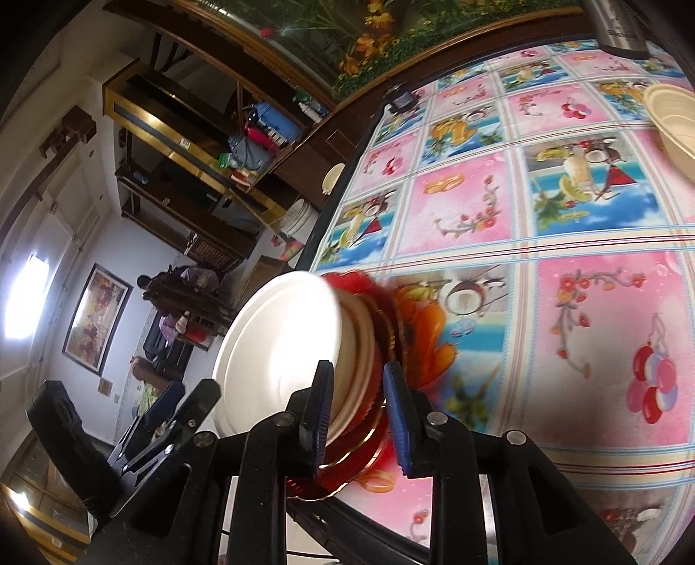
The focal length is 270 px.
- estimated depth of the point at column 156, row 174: 113.9 in
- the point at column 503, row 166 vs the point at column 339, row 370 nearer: The point at column 339, row 370
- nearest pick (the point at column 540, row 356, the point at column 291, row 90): The point at column 540, row 356
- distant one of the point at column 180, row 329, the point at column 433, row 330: The point at column 180, row 329
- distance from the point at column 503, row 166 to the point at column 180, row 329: 132.8 in
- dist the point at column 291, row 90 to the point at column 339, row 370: 69.7 in
